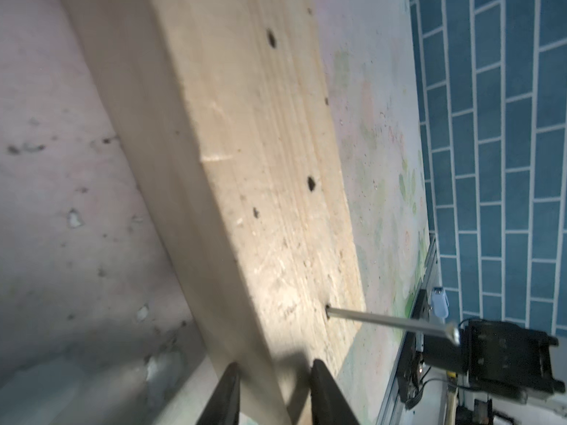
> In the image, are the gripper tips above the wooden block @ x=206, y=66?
No.
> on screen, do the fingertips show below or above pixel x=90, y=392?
Above.
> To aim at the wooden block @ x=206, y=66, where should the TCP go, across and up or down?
Left by 1.8 cm, up by 9.4 cm.
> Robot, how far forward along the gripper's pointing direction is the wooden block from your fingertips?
1.2 cm.
